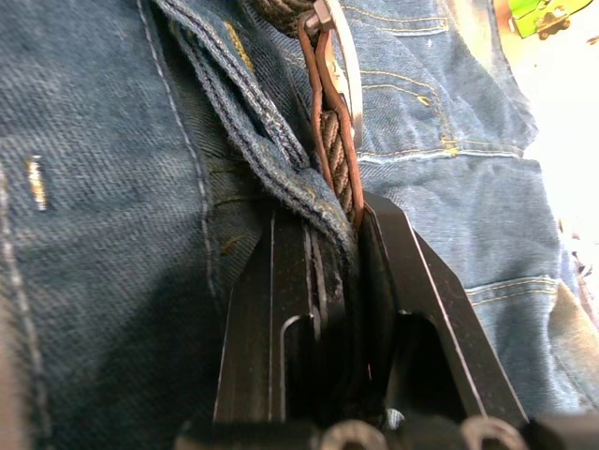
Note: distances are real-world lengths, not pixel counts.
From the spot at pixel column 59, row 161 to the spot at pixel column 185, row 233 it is 1.1in.
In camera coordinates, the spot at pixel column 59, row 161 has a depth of 2.8in.
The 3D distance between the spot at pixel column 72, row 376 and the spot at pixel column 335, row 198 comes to 2.3in.
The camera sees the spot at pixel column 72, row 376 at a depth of 2.5in.
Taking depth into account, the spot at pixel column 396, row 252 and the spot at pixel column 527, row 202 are 8.4in apart.
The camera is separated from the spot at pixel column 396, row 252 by 2.6in.
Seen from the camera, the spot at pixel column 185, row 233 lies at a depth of 3.2in.
